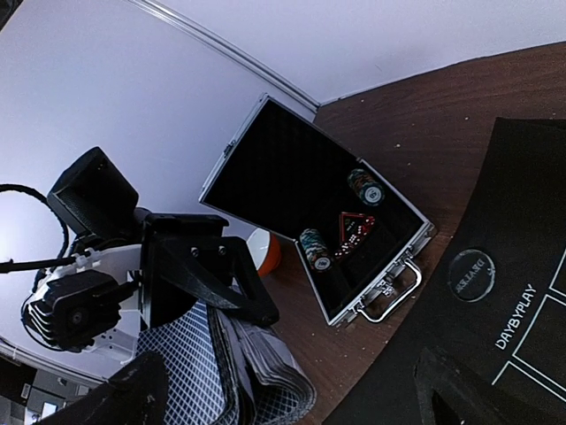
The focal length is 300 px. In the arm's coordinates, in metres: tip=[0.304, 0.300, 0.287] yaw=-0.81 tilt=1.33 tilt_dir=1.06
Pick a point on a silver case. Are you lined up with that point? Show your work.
Silver case: at (403, 261)
Where the gripper would land if lowered straight down: (503, 380)
Gap right in the picture ≈ -0.068 m
Gap up in the picture ≈ 0.182 m
Picture right, in the arm's axes = (cos(yaw), sin(yaw)) = (cos(-0.81), sin(-0.81)) = (0.689, -0.724)
Picture up, in the arm's axes = (-sin(yaw), cos(yaw)) = (0.724, 0.689)
Move = gap right × picture right + gap up × picture up = -0.068 × (0.689, -0.724) + 0.182 × (0.724, 0.689) = (0.085, 0.175) m
Target = tip + move = (0.304, 0.300) + (0.085, 0.175) = (0.389, 0.475) m
Distance to move = √(0.085² + 0.175²) = 0.195 m
Lined up (within 0.02 m)? 0.195 ≥ 0.02, so no
